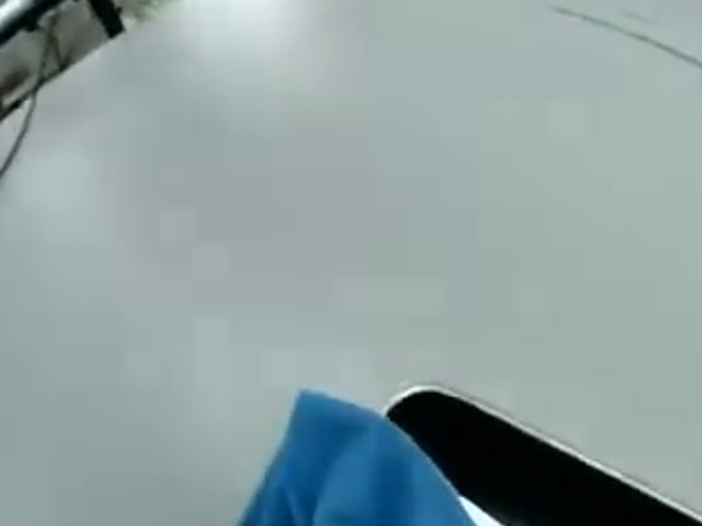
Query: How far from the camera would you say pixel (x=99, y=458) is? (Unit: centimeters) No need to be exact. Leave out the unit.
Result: 15
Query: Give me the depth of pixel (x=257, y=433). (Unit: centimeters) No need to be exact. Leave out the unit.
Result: 15
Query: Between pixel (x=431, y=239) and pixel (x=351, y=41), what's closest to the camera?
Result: pixel (x=431, y=239)
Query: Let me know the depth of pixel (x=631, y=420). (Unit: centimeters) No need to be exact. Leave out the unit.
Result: 14
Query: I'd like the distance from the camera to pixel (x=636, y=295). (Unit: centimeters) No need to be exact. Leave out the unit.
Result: 17
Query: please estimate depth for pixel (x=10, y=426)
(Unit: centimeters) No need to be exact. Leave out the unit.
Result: 17
